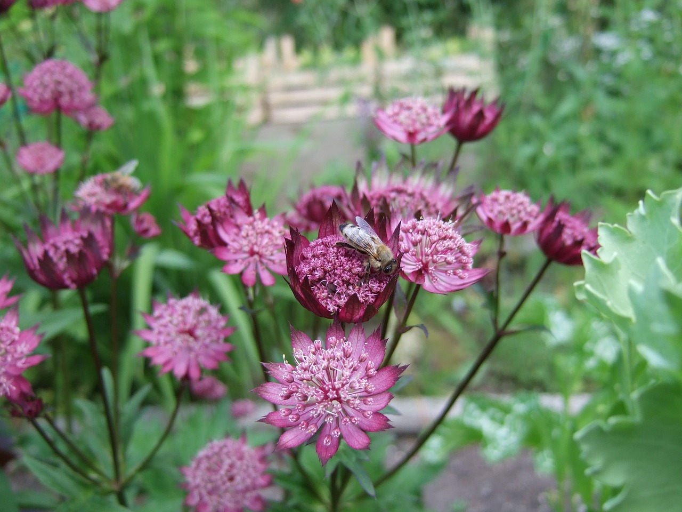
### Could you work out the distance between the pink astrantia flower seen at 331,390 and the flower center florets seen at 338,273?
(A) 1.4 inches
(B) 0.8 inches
(B)

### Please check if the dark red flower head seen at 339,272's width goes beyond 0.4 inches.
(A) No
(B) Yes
(B)

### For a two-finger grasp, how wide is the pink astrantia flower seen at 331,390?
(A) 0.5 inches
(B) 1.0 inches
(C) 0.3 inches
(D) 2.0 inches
(B)

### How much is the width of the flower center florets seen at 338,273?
0.6 inches

